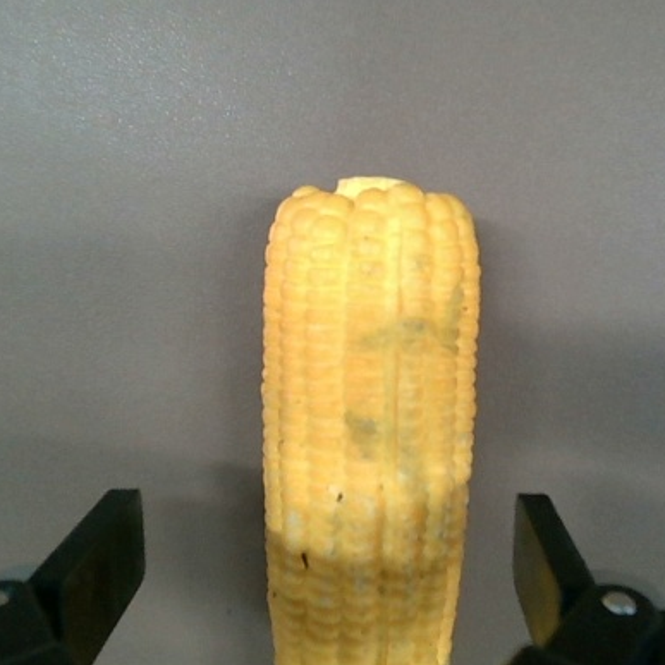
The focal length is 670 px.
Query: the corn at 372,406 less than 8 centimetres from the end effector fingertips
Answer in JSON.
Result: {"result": true}
